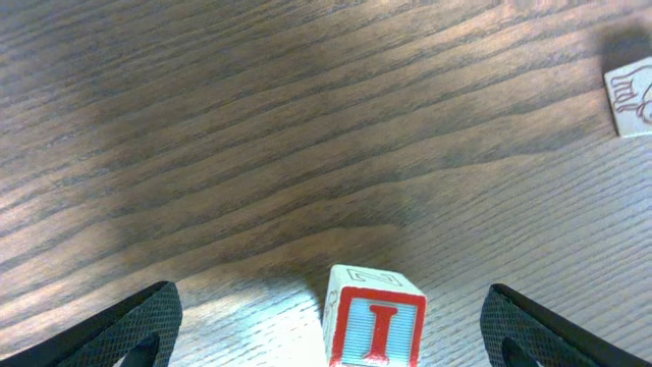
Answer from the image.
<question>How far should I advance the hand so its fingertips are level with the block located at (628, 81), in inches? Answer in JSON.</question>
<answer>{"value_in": 2.9}</answer>
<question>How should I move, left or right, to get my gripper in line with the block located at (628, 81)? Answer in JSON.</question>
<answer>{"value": "right"}</answer>
